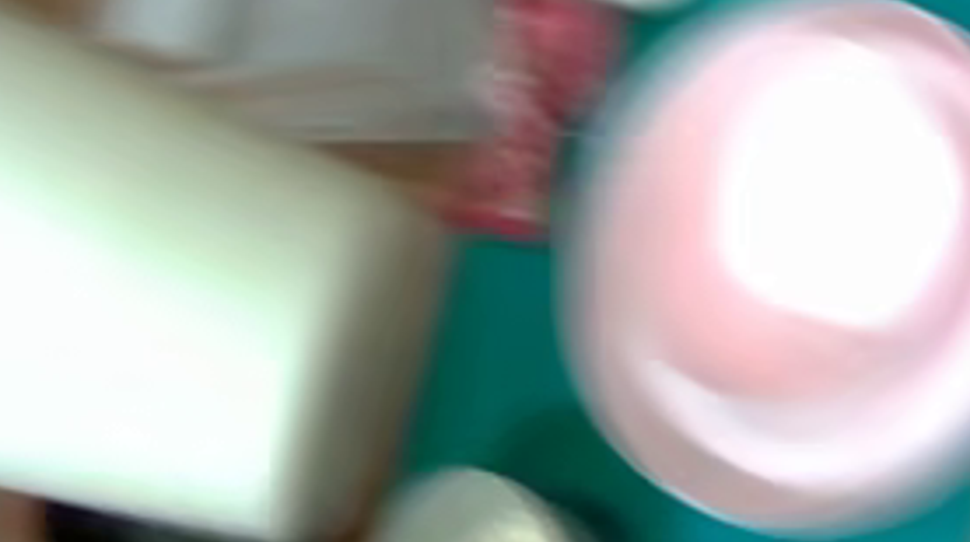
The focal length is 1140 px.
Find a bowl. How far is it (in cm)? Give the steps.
Location: (824, 229)
Edge pixels: (695, 505), (937, 20)
Size in pixels = √((937 - 695)² + (505 - 20)²) = 542 px
Physical size ≈ 18.5 cm
Distance from the camera = focal length · physical size / size in pixels = 1140 · 18.5 / 542 = 38.9 cm
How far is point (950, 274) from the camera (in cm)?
36.0
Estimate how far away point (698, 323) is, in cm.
43.3
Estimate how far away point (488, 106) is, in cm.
55.0
